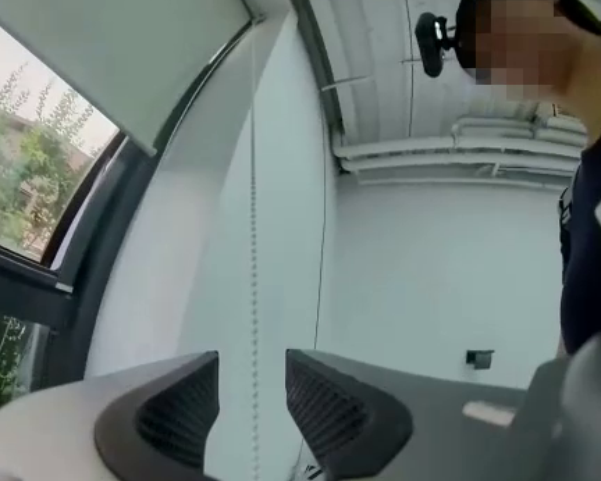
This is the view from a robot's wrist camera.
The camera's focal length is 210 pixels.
the spot at <131, 302> camera range: 0.24 m
the spot at <429, 184> camera range: 1.89 m
the spot at <359, 89> camera range: 1.47 m
the spot at <221, 321> camera range: 0.27 m
the spot at <413, 214> camera range: 1.80 m
the spot at <327, 131> camera range: 1.63 m
camera depth of the spot at <148, 74>: 0.35 m
direct distance the spot at <429, 184>–the spot at <413, 214>: 0.39 m
